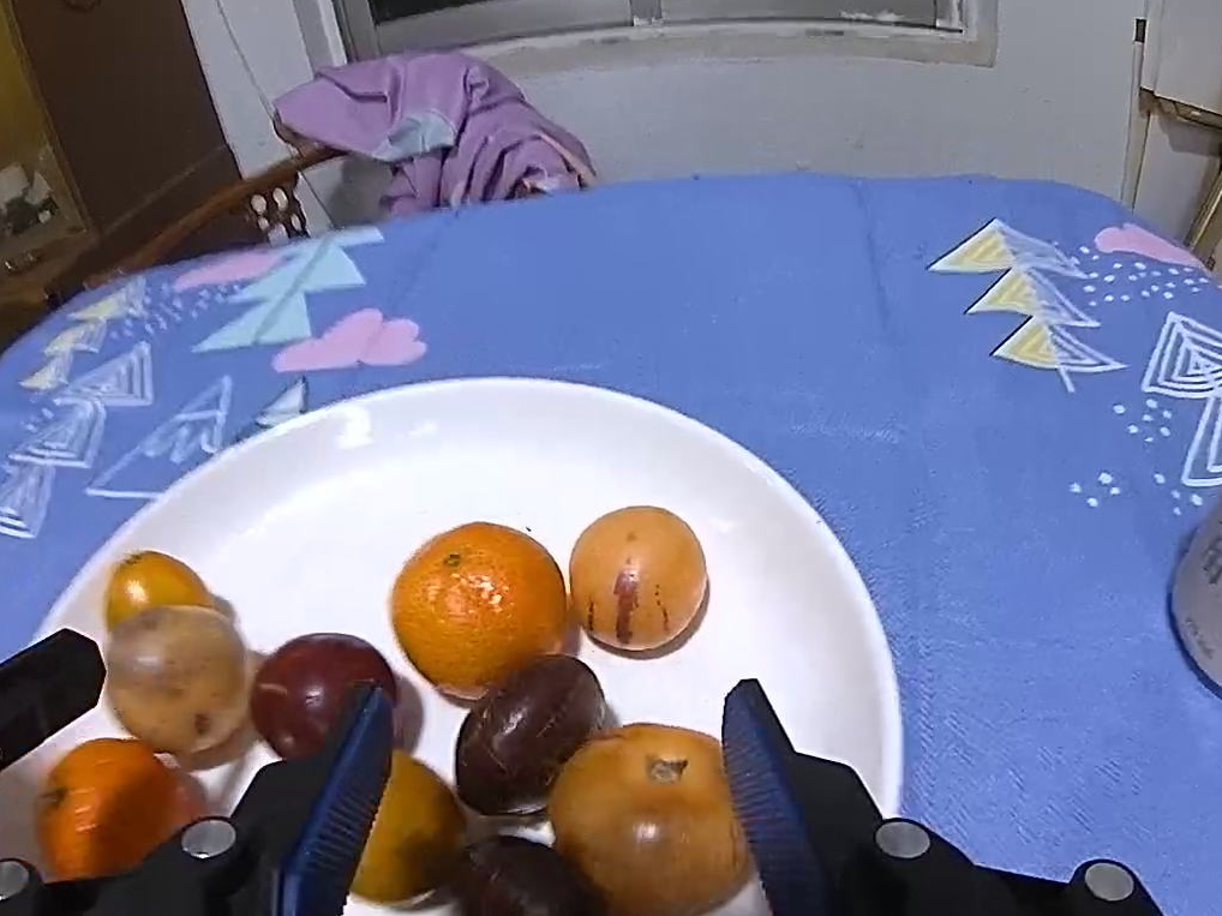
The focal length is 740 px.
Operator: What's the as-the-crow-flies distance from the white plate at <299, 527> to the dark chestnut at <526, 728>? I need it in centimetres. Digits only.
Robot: 14.1
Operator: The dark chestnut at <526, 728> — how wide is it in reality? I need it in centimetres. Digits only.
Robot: 2.3
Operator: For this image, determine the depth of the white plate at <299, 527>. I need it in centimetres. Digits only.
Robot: 25.7
